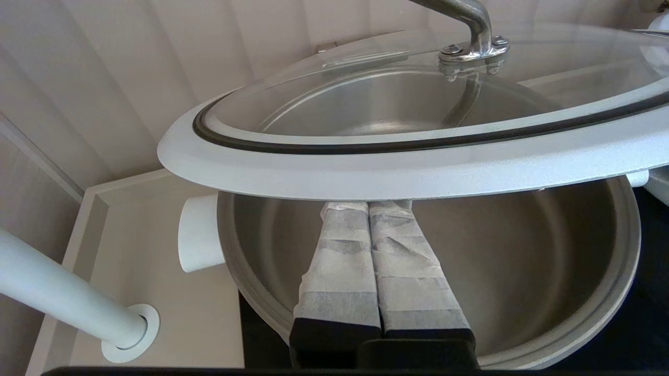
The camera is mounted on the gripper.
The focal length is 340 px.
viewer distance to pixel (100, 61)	35.7cm
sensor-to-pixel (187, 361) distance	32.1cm
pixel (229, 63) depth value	39.3cm
